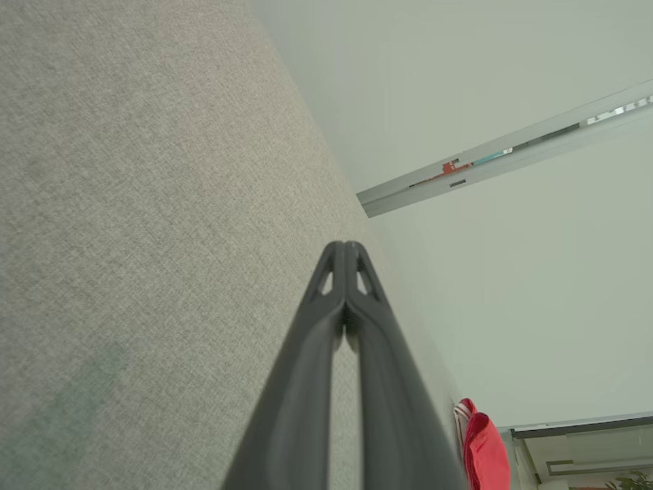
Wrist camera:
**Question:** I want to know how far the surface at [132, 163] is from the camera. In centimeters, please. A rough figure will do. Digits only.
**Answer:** 17

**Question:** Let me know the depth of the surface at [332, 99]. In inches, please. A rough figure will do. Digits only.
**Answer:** 27

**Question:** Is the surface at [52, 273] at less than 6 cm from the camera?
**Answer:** No

